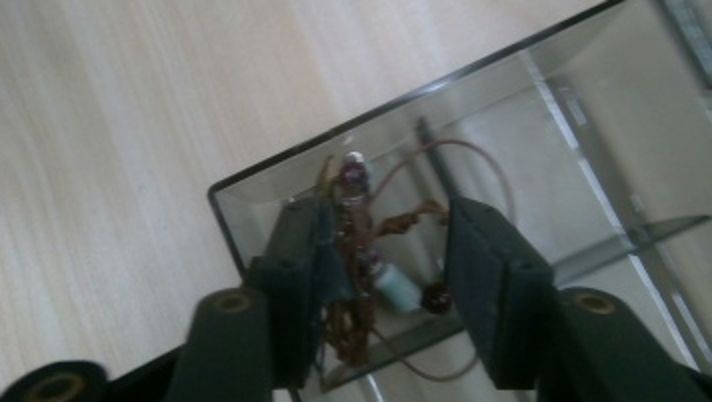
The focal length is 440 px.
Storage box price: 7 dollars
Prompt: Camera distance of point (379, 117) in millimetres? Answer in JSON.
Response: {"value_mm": 107}

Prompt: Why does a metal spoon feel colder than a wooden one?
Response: Metal conducts heat away from your hand faster than wood does.

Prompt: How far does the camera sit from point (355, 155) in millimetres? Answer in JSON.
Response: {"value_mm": 102}

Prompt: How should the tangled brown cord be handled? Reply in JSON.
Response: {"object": "tangled brown cord", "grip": "gentle pinch", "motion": "lift slowly", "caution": "avoid snagging it on the container's edges"}

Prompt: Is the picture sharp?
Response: No, it is rather soft and blurry.

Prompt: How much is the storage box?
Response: 7 dollars

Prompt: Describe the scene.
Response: A dark gripper reaches into a clear, smoky-tinted container with dividers, which sits on a light wood-grain surface. Inside are a tangle of brown cords, some shiny dark beads and a small pale cylindrical piece.

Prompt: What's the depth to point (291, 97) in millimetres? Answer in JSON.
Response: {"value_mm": 155}

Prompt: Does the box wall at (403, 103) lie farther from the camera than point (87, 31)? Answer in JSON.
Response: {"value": false}

